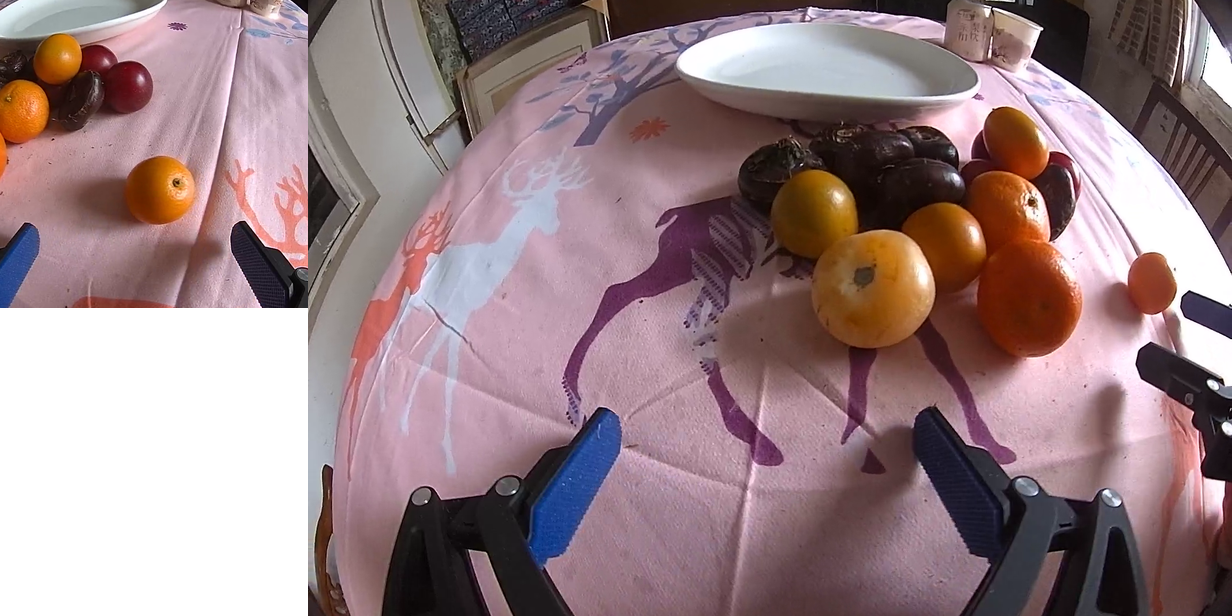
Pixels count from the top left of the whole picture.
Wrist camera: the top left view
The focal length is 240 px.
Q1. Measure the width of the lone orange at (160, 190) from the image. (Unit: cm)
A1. 3.6cm

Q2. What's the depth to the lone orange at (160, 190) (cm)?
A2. 11.0cm

